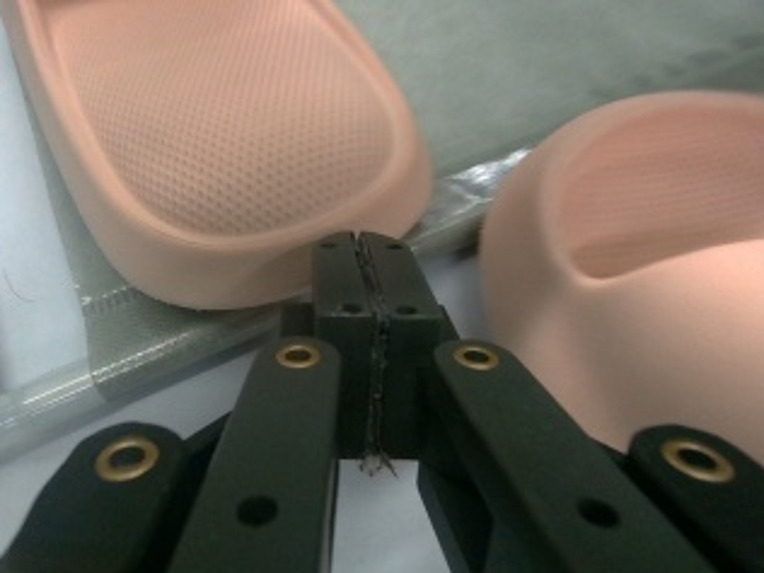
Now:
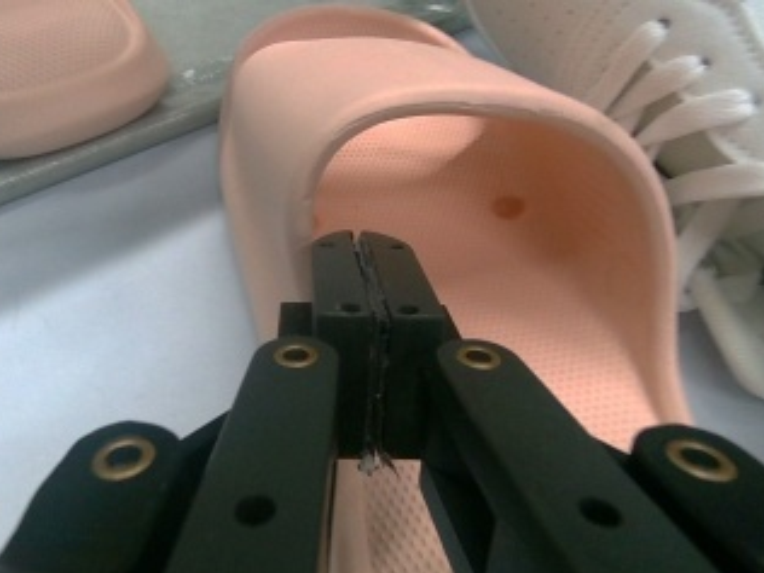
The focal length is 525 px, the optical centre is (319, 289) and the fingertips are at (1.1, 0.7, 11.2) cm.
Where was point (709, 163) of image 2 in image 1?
out of view
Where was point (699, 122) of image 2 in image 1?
out of view
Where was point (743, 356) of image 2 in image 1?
out of view
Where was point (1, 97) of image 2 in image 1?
[218, 242]
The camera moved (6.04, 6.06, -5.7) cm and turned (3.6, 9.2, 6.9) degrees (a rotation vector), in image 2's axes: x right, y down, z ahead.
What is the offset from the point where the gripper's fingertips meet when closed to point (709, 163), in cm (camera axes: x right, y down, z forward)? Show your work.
Same point in image 1: out of view, so can't triangulate
Estimated depth: about 13.3 cm
Right of the camera = (x - centre x) * depth / focal length = (709 - 319) * 13.3 / 525 = 9.9 cm
Down from the camera = (y - centre y) * depth / focal length = (163 - 289) * 13.3 / 525 = -3.2 cm
Offset = (right, down, depth) - fingertips = (9.9, -3.2, 13.3) - (1.1, 0.7, 11.2) = (8.8, -3.9, 2.1) cm
Between the fingers? no
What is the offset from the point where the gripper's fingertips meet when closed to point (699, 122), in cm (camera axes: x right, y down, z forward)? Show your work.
Same point in image 1: out of view, so can't triangulate
Estimated depth: about 12.9 cm
Right of the camera: about 9.5 cm
Down from the camera: about -4.2 cm
Offset = (right, down, depth) - fingertips = (9.5, -4.2, 12.9) - (1.1, 0.7, 11.2) = (8.4, -4.9, 1.7) cm
Between the fingers? no
